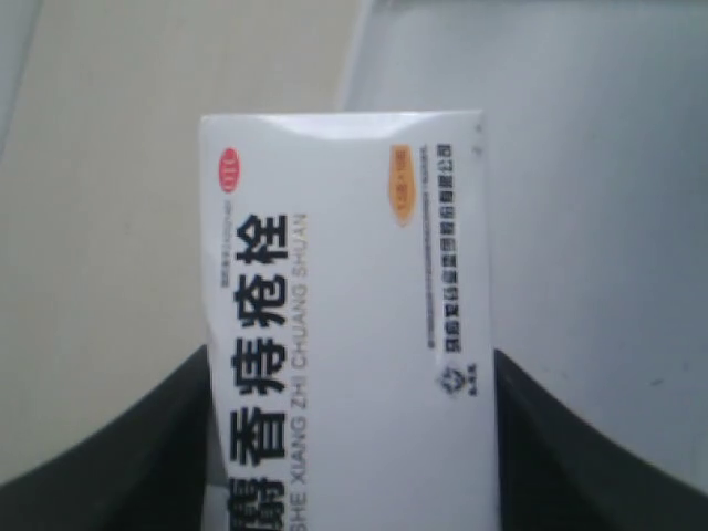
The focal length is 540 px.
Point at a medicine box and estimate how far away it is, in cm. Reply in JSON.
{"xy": [349, 333], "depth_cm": 9.3}
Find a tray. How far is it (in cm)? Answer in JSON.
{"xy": [597, 221], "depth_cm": 21.2}
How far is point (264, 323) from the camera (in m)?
0.093
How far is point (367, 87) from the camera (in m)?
0.267
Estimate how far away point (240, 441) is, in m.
0.091
